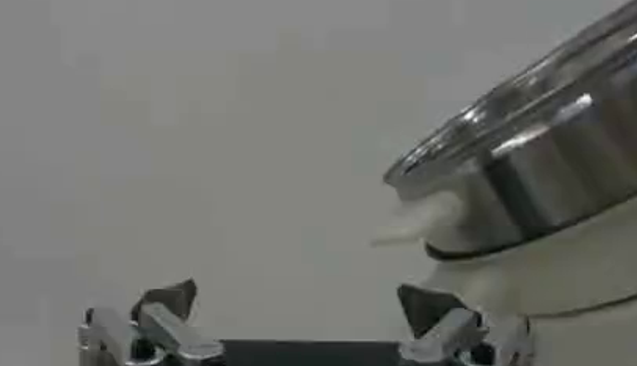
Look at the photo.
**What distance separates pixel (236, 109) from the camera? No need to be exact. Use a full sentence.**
Pixel (236, 109) appears at a camera distance of 65 cm.

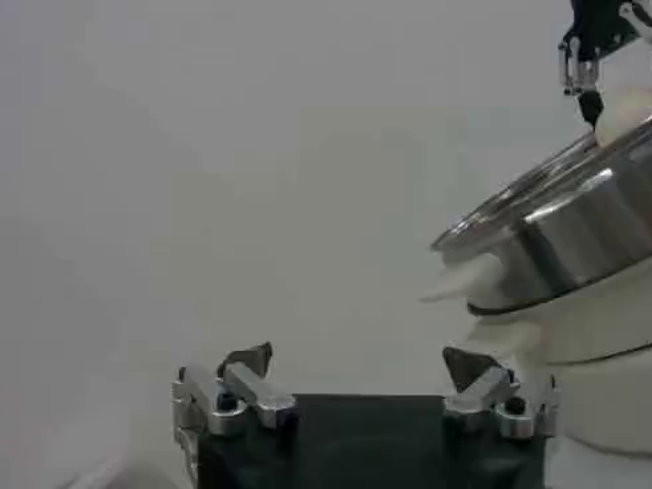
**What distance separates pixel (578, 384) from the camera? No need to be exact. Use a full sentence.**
Pixel (578, 384) appears at a camera distance of 33 cm.

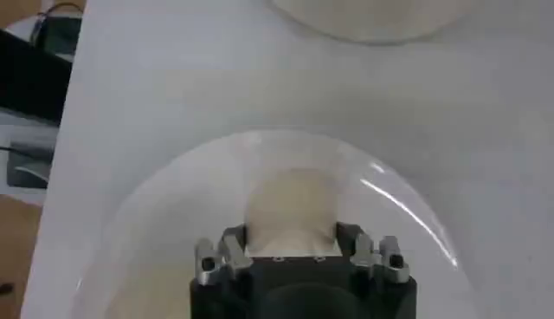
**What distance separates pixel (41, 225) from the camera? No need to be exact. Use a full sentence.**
Pixel (41, 225) appears at a camera distance of 24 cm.

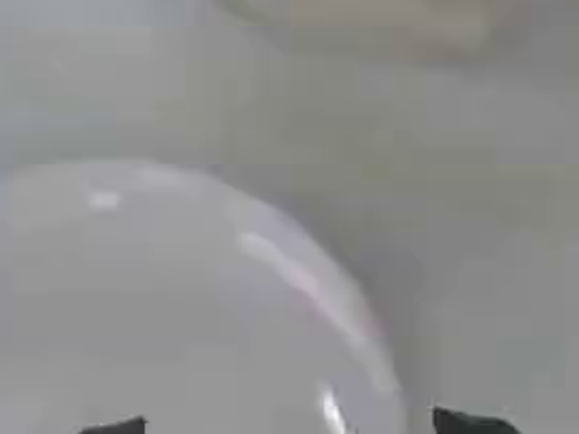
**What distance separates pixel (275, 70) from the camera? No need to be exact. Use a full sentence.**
Pixel (275, 70) appears at a camera distance of 42 cm.

